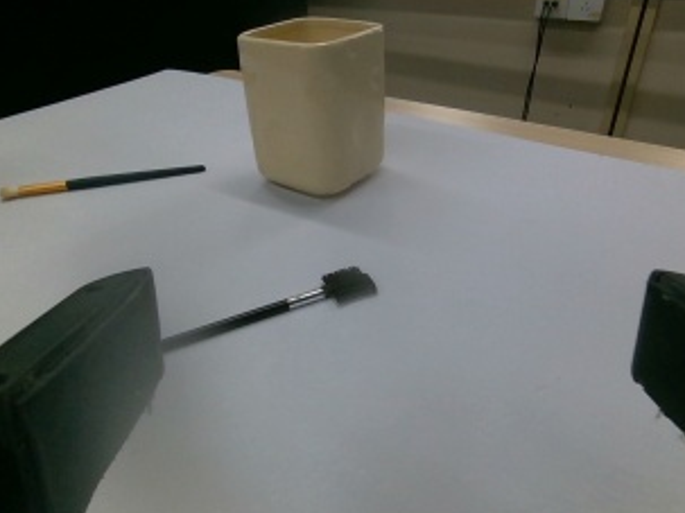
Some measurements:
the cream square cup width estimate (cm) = 9.8
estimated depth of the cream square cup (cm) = 31.8
